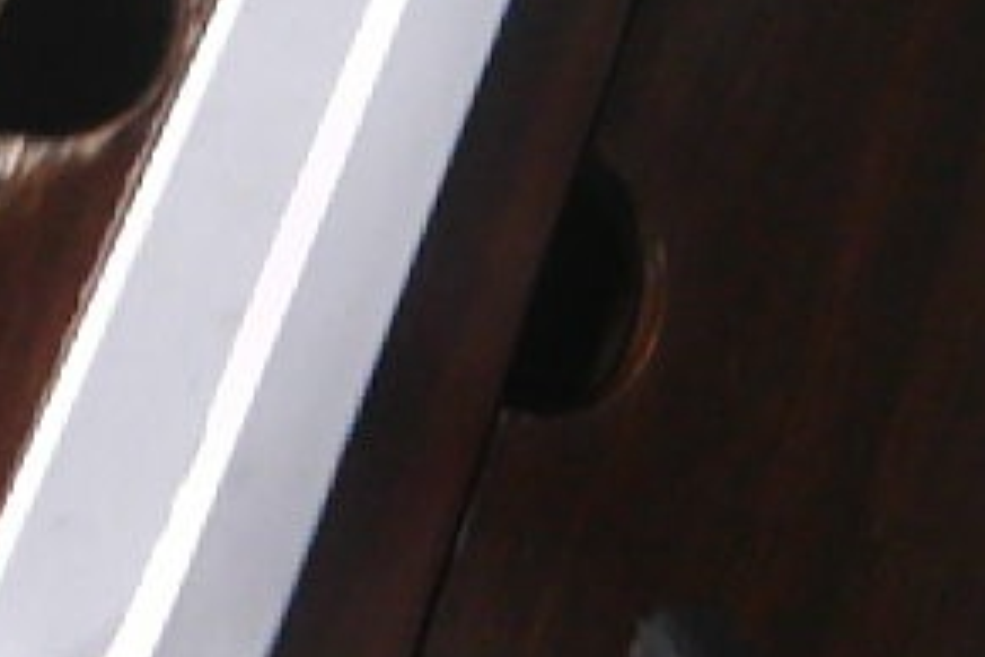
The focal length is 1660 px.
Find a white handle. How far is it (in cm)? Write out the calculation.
Position in the image: (181, 397)
Edge pixels: (141, 179), (401, 286)
Size in the image = √((401 − 141)² + (286 − 179)²) = 281 px
Actual size ≈ 3.1 cm
Depth = focal length × actual size / size in the image = 1660 × 3.1 / 281 = 18.3 cm
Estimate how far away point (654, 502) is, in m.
0.223
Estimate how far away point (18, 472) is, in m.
0.187
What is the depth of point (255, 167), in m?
0.184
